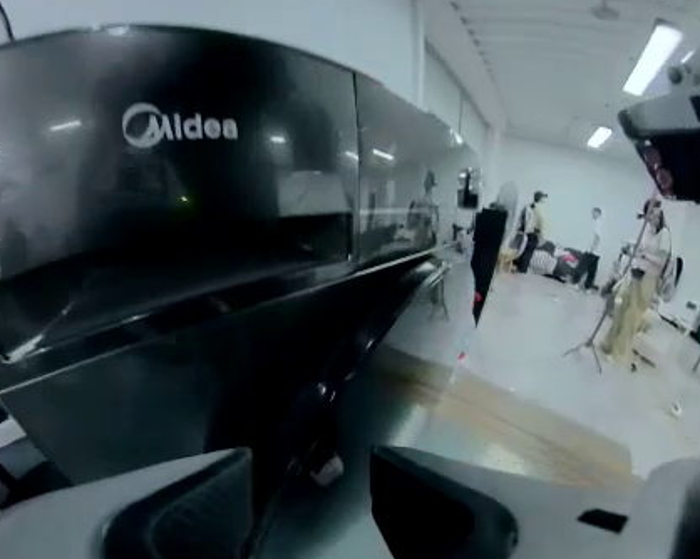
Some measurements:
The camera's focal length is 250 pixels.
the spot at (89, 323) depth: 69 mm.
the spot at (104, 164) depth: 66 mm.
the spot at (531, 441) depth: 976 mm.
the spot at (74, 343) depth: 64 mm.
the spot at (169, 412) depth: 101 mm.
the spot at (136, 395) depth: 87 mm.
